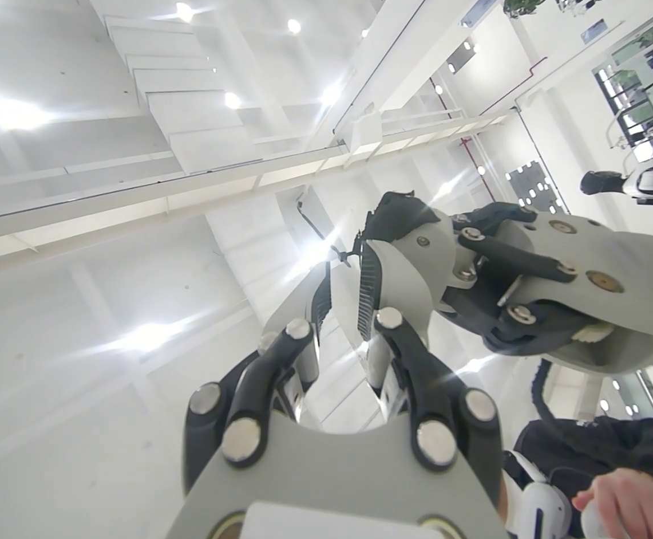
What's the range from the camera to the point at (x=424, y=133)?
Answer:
Around 641.9 centimeters.
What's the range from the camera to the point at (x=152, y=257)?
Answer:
Around 495.9 centimeters.
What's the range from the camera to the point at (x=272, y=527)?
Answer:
Around 5.1 centimeters.
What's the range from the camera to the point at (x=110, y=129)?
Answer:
Around 471.2 centimeters.
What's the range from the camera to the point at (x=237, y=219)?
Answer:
Around 571.6 centimeters.
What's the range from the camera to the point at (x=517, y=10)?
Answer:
Around 340.5 centimeters.
